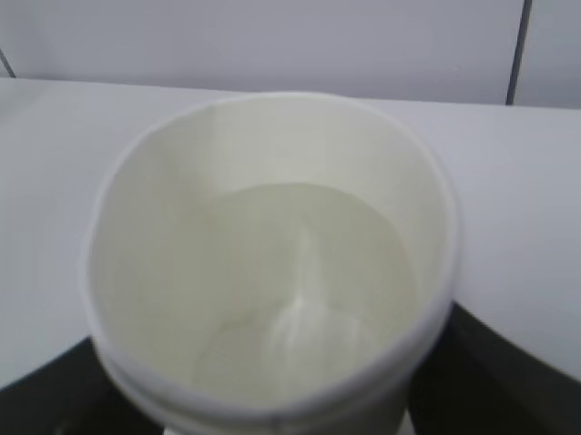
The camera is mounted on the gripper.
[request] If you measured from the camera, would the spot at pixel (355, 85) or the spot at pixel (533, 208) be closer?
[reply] the spot at pixel (533, 208)
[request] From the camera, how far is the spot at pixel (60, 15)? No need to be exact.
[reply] approx. 13 inches
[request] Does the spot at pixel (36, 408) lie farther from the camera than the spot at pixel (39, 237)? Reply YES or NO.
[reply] NO
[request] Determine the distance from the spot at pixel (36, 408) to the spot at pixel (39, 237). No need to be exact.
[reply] approx. 8 inches
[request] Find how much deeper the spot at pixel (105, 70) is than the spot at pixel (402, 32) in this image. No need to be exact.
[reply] approx. 4 inches
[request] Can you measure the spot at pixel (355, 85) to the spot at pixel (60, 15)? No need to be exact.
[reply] approx. 9 inches
